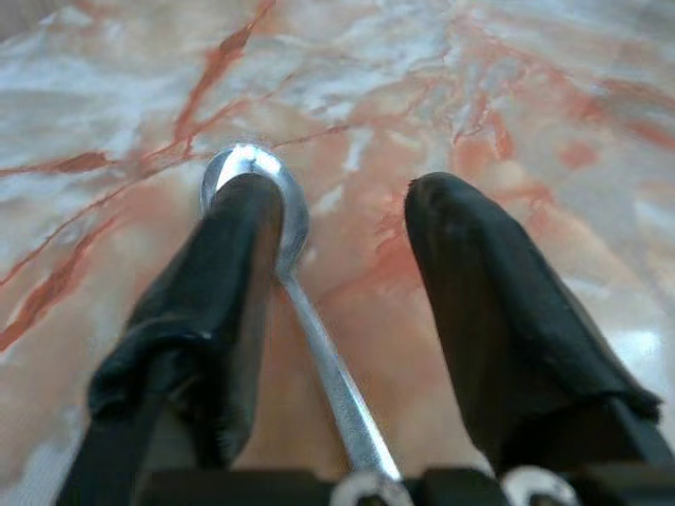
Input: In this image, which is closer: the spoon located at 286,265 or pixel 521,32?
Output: spoon located at 286,265
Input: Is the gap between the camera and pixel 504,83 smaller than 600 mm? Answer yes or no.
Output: yes
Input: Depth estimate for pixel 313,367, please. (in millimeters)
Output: 137
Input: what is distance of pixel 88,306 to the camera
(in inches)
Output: 5.8
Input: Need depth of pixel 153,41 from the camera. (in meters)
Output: 0.288
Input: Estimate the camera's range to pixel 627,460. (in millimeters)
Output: 56
